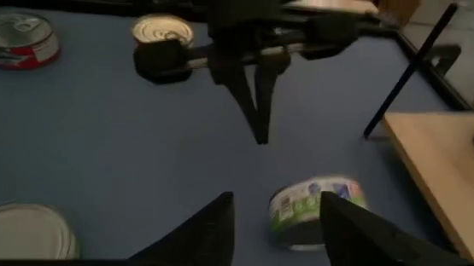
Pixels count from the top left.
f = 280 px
fingertips to the silver-lidded tin at pixel (158, 26), forward component along the gripper's pointing direction only? Roughly 33.6 cm.
camera image wise should i go up or down to be aiming at the red-sided tin at pixel (15, 38) Up.
how to center the jaws on the silver-lidded tin at pixel (158, 26)? left or right, up or down, how much Left by 14.4 cm and up by 8.8 cm.
How far is it, along the gripper's heading, from the fingertips to the red-sided tin at pixel (15, 38)? Roughly 26.9 cm.
L/R offset to the red-sided tin at pixel (15, 38) from the tips? Left by 30.0 cm.
